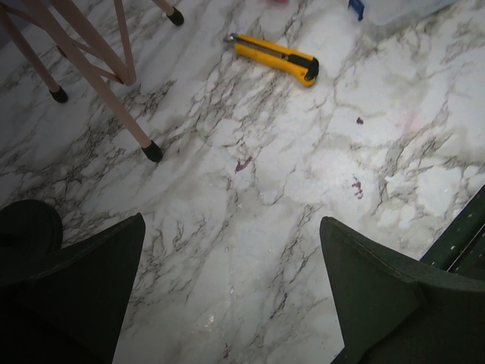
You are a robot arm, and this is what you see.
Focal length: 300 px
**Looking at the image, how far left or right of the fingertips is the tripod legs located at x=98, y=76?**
left: 14.0cm

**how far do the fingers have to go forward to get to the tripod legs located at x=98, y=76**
19.3cm

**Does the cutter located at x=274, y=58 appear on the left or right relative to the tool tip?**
right

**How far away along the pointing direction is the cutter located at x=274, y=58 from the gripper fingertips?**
29.0cm

